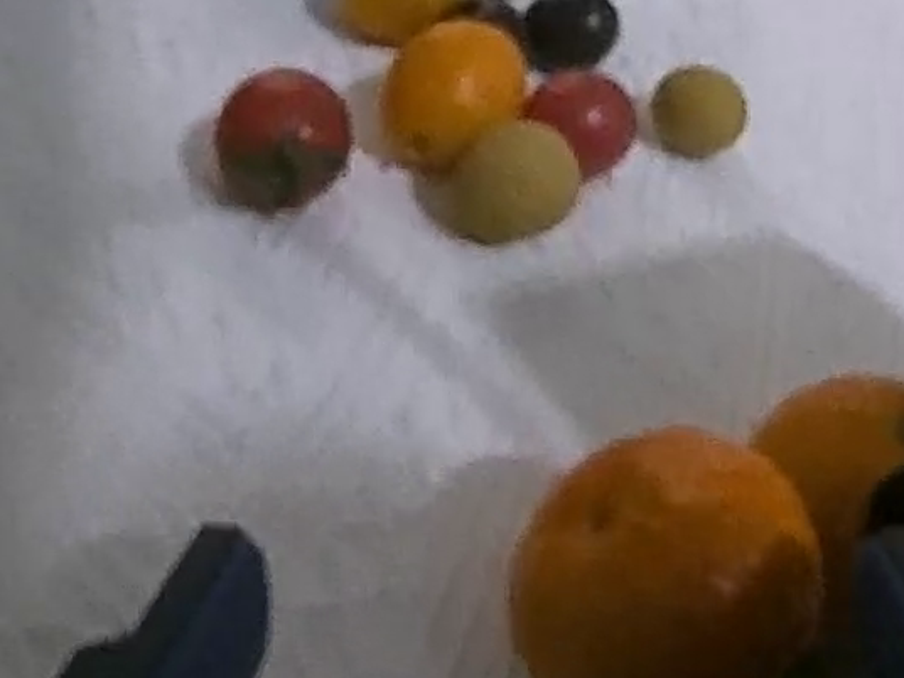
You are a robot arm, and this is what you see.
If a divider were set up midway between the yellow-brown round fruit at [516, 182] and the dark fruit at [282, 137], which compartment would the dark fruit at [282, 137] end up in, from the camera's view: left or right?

left

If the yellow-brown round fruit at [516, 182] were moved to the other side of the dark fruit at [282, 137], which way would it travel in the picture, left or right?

left

